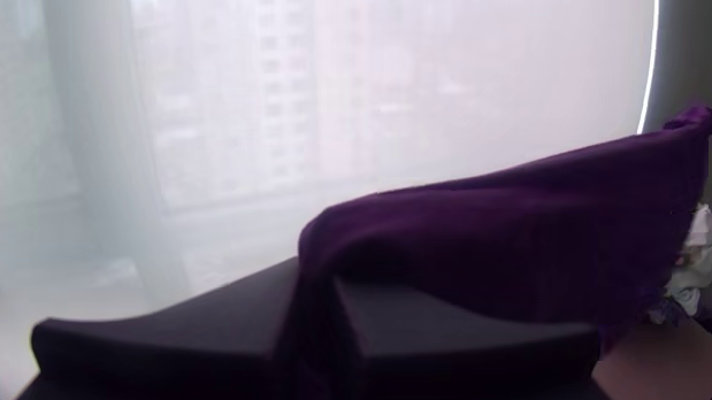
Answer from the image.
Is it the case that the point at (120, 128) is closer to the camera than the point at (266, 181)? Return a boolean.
true
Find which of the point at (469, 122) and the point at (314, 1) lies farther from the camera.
The point at (469, 122), I'd say.
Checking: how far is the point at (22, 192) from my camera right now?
Somewhere near 0.505 meters.
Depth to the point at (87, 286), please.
I'd say 0.642 meters.
